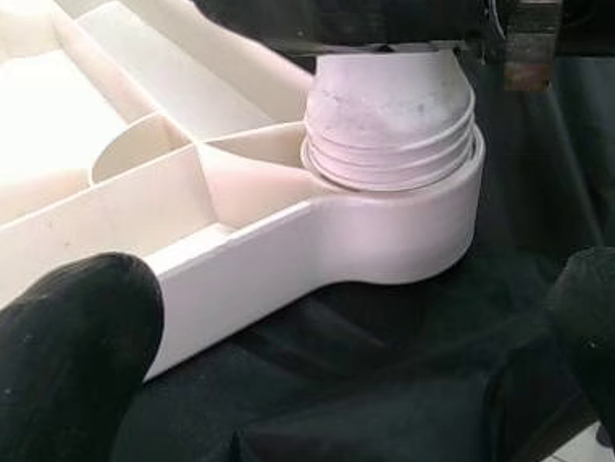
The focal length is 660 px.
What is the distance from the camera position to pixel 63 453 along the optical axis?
0.216ft

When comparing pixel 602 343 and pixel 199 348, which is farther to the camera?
pixel 199 348

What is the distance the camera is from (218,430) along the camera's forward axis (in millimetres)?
172

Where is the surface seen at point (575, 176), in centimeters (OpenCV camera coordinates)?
(9.1, -1.8, 22.8)

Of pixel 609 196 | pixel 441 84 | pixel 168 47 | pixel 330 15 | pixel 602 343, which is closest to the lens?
pixel 602 343

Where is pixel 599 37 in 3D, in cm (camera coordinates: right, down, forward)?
(5.9, -3.9, 13.6)

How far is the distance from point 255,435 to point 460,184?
86 millimetres

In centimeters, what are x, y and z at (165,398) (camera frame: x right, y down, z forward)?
(-3.9, 4.6, 18.0)

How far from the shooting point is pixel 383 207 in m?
0.185

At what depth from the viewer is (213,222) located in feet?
0.679

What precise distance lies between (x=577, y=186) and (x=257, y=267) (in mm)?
114

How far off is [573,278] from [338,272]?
10.6cm

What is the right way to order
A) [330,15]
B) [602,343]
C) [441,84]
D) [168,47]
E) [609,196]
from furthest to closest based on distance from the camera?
[168,47] > [609,196] > [441,84] > [330,15] > [602,343]

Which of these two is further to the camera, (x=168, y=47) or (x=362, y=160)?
(x=168, y=47)

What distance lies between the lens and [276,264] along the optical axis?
18.9 centimetres

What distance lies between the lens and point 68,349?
7.1 centimetres

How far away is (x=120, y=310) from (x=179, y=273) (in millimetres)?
89

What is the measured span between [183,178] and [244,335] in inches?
1.98

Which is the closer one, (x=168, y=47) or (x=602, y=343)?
(x=602, y=343)

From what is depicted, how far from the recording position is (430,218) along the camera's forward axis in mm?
189

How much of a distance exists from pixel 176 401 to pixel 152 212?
2.22 inches

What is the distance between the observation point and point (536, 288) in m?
0.199

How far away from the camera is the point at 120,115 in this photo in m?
0.268
